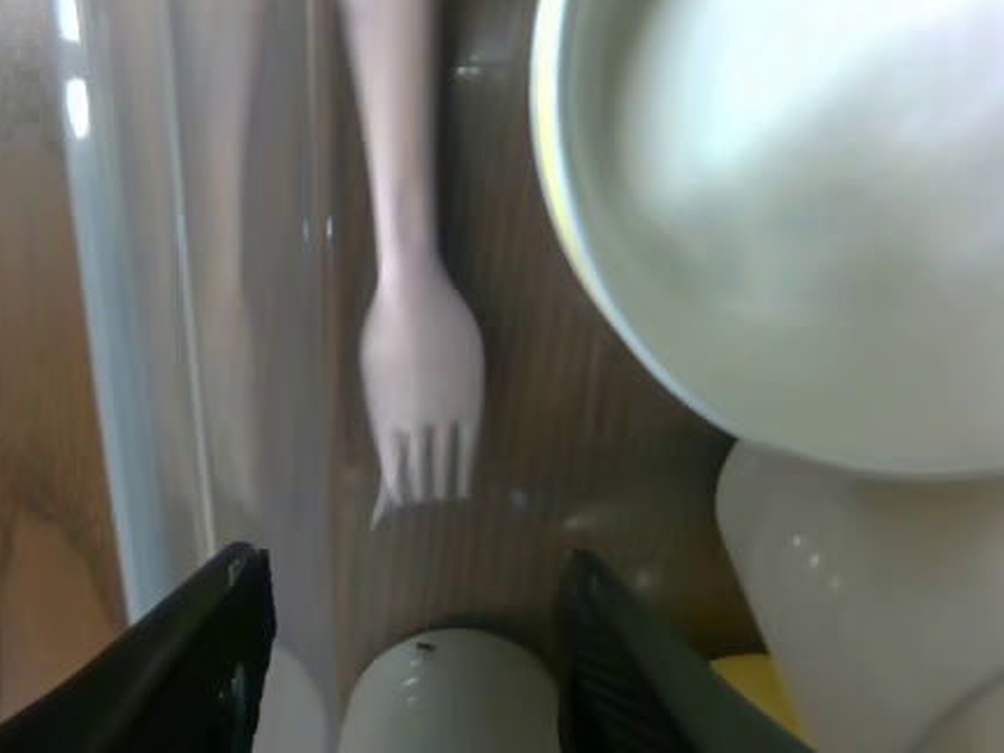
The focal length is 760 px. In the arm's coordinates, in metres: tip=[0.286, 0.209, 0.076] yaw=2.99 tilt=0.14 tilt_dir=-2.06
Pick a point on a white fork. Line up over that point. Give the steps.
White fork: at (423, 344)
Spot straight below the gripper: (388, 364)
Gap right in the image ≈ 0.008 m
Gap up in the image ≈ 0.005 m
Image right, in the arm's axes = (cos(yaw), sin(yaw)) = (cos(2.99), sin(2.99)) = (-0.989, 0.151)
Image up, in the arm's axes = (-sin(yaw), cos(yaw)) = (-0.151, -0.989)
Move = gap right × image right + gap up × image up = 0.008 × (-0.989, 0.151) + 0.005 × (-0.151, -0.989) = (-0.009, -0.004) m
Target = tip + move = (0.286, 0.209) + (-0.009, -0.004) = (0.277, 0.205) m
Length of the move = √((-0.009)² + (-0.004)²) = 0.010 m
Already lined up (within 0.02 m)? 0.010 < 0.02, so yes
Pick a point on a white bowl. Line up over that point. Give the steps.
White bowl: at (861, 93)
Spot straight below the gripper: (388, 364)
Gap right in the image ≈ 0.099 m
Gap up in the image ≈ 0.064 m
Image right, in the arm's axes = (cos(yaw), sin(yaw)) = (cos(2.99), sin(2.99)) = (-0.989, 0.151)
Image up, in the arm's axes = (-sin(yaw), cos(yaw)) = (-0.151, -0.989)
Move = gap right × image right + gap up × image up = 0.099 × (-0.989, 0.151) + 0.064 × (-0.151, -0.989) = (-0.108, -0.048) m
Target = tip + move = (0.286, 0.209) + (-0.108, -0.048) = (0.178, 0.161) m
Length of the move = √((-0.108)² + (-0.048)²) = 0.118 m
Already lined up (within 0.02 m)? 0.118 ≥ 0.02, so no
